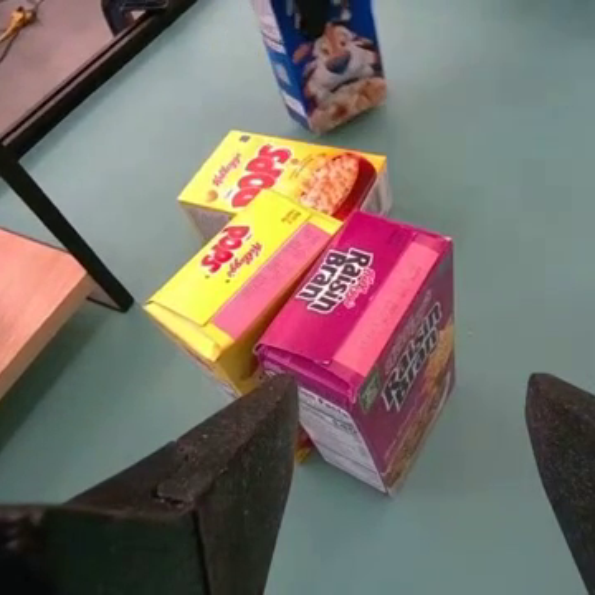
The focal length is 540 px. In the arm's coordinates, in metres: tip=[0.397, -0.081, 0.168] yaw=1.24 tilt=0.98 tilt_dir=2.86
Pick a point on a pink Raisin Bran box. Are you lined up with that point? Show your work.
Pink Raisin Bran box: pixel (366, 339)
Where the gripper would land if it went straight down: (418, 561)
Offset right in the picture ≈ -0.013 m
Offset up in the picture ≈ 0.045 m
Picture right, in the arm's axes = (cos(yaw), sin(yaw)) = (cos(1.24), sin(1.24)) = (0.325, 0.946)
Picture up, in the arm's axes = (-sin(yaw), cos(yaw)) = (-0.946, 0.325)
Move = offset right × picture right + offset up × picture up = -0.013 × (0.325, 0.946) + 0.045 × (-0.946, 0.325) = (-0.047, 0.002) m
New position = tip + move = (0.397, -0.081) + (-0.047, 0.002) = (0.350, -0.079) m
Distance to move = √((-0.047)² + 0.002²) = 0.047 m
Lined up (within 0.02 m)? 0.047 ≥ 0.02, so no
